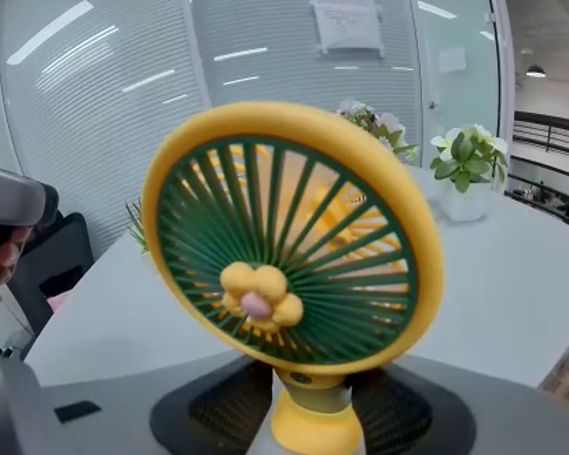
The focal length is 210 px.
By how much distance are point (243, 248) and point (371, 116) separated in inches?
12.30

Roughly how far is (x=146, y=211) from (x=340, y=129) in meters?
0.072

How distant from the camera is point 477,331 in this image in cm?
11.6

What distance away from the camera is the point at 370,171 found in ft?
0.143

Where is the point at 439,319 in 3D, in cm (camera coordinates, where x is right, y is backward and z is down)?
(13.5, -14.2, 8.0)

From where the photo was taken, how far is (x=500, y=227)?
0.217m

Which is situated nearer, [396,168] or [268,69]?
[396,168]

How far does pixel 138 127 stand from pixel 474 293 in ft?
3.788

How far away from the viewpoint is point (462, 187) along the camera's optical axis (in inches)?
8.61

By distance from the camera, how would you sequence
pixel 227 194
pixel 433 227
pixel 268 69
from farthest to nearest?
pixel 268 69, pixel 227 194, pixel 433 227

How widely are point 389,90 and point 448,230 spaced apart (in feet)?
3.259

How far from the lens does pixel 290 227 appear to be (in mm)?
64

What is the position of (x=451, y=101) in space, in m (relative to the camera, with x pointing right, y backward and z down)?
(1.020, -0.974, -0.840)

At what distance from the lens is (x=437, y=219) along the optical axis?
28.3 cm

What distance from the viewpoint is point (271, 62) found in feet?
2.557

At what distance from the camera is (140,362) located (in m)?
0.183

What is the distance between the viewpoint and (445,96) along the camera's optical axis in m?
0.956

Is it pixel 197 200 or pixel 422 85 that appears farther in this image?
pixel 422 85

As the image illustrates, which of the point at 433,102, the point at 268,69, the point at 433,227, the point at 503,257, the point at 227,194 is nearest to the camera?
the point at 433,227

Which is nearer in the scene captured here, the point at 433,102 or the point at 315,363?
the point at 315,363

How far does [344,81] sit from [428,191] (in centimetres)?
76.6

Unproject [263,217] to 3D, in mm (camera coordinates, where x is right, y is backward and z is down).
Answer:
(-7, -66, -3)

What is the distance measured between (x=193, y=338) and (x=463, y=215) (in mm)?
401
